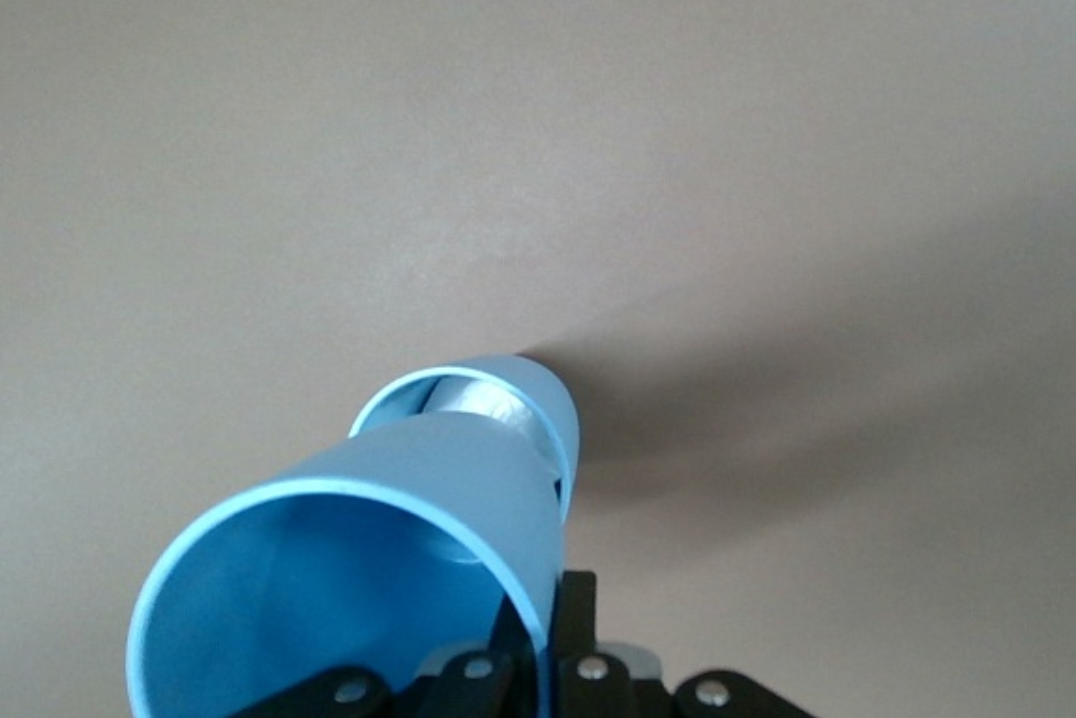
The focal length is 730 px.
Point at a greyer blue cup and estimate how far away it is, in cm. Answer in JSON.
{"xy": [381, 553], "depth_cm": 21.0}
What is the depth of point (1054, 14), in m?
0.30
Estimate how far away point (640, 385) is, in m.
0.34
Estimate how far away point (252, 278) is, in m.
0.35
